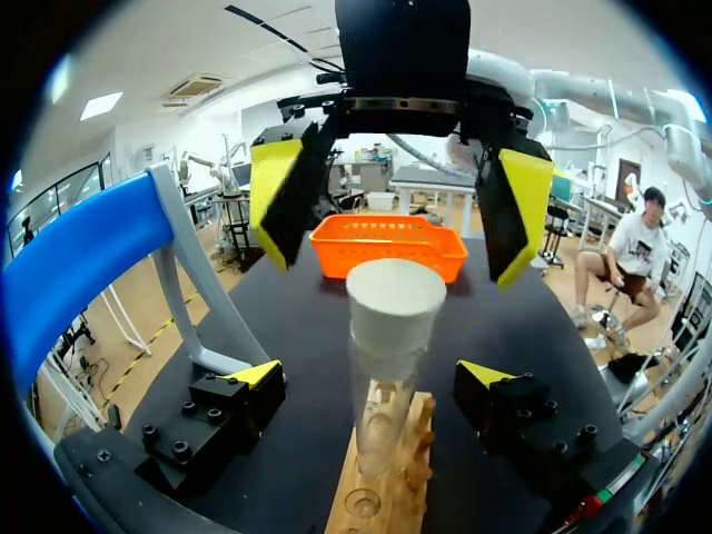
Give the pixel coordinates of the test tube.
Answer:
(377, 424)

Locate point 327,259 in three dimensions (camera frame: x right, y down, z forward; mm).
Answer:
(-74, -35, 442)

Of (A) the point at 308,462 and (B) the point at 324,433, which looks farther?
(B) the point at 324,433

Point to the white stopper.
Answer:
(396, 303)

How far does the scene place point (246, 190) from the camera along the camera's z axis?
68.75 inches

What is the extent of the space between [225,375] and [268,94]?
5.532 meters

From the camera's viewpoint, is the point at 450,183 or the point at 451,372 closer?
the point at 451,372

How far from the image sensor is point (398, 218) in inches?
20.27

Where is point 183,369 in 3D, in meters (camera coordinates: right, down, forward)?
(-0.279, 0.140, 0.258)

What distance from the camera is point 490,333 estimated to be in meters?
0.326

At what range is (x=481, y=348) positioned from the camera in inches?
11.83

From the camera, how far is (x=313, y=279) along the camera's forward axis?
0.468 metres

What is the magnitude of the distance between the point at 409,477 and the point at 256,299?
38.4 centimetres

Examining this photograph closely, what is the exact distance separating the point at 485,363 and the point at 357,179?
148.42 inches

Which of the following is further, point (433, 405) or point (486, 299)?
point (486, 299)

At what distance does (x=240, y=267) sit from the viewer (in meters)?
2.074

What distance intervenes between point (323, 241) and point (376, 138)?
4.838 metres

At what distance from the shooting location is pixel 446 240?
1.668 ft

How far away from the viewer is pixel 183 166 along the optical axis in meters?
1.746
